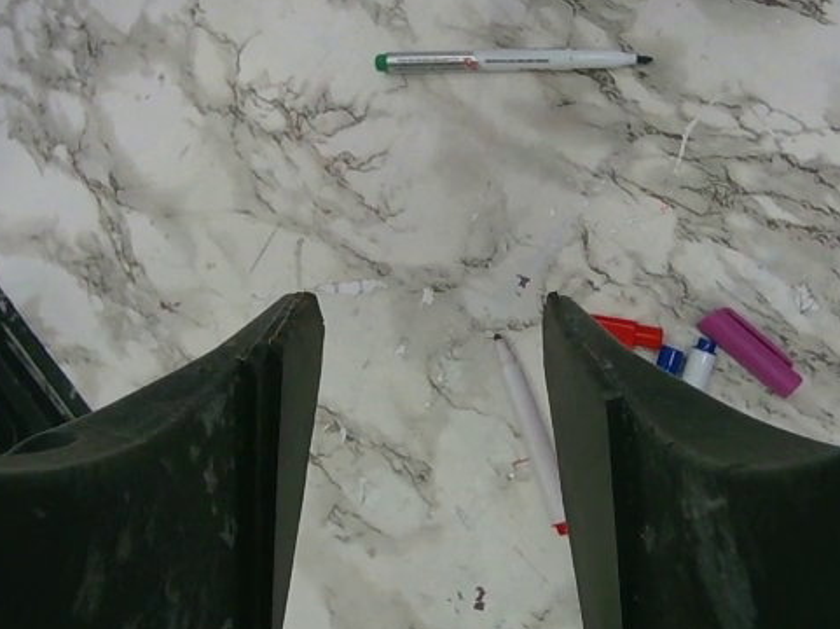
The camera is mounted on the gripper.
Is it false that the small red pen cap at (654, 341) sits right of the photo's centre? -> no
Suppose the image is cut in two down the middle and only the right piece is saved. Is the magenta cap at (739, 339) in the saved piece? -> yes
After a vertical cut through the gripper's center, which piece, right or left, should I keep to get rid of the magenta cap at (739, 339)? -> left
